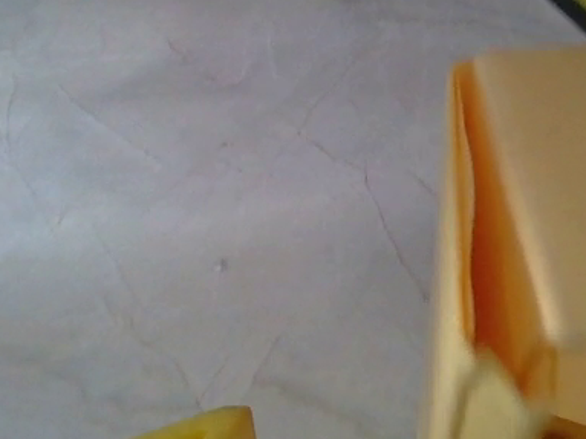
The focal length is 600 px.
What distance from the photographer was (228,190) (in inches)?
8.33

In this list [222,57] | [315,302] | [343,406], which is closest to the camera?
[343,406]

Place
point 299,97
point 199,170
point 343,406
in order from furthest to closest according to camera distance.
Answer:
point 299,97 → point 199,170 → point 343,406

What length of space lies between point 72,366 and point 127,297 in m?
0.024

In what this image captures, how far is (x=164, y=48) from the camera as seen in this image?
0.291 meters

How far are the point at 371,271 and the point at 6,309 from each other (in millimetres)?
108

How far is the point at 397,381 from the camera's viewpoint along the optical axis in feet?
0.494

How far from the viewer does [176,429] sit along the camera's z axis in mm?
85

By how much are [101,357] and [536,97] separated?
5.65 inches

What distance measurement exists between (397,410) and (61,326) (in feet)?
0.321

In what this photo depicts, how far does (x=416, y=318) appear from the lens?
163 mm

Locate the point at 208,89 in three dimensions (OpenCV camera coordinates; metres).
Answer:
(-0.035, -0.056, 0.261)

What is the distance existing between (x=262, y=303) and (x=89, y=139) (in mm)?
114

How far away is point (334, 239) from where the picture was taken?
189 millimetres

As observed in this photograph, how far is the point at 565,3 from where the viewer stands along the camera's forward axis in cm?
9.6

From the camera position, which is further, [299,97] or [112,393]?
[299,97]

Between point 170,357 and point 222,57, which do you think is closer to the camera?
point 170,357

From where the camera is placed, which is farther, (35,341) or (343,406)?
(35,341)

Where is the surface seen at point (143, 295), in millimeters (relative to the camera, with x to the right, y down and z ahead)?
(-44, 22, 182)

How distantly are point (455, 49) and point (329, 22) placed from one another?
66mm

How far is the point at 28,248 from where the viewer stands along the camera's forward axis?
0.668 feet

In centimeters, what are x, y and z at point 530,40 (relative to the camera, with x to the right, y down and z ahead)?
(10.7, -8.1, 26.0)

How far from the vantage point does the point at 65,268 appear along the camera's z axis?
195 mm
